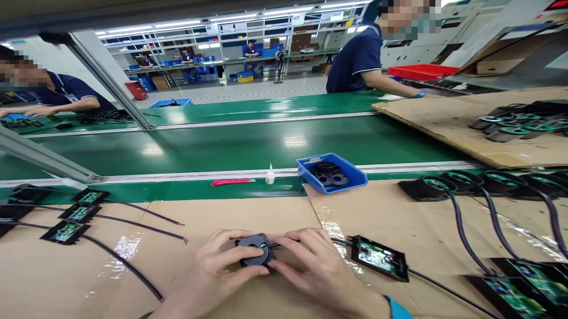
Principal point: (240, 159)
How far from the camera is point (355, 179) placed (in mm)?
350

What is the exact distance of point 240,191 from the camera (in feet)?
1.310

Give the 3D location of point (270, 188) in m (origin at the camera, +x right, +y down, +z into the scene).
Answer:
(0.085, 0.109, 0.398)

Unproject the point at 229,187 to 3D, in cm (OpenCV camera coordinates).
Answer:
(-3.2, 10.7, 41.4)

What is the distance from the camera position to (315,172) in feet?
1.286

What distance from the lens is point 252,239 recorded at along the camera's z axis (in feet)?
0.776

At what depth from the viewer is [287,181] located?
413mm

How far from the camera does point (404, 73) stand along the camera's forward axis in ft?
4.138

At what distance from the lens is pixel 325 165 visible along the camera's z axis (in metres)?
0.402

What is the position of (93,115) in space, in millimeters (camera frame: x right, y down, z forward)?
(-1054, -424, 1005)

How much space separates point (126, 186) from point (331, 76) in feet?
4.917

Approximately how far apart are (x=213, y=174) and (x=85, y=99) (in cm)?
133.1

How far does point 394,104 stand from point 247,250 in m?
1.024

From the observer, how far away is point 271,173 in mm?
374

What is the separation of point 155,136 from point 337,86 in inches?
52.44

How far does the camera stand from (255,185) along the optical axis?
41.3cm
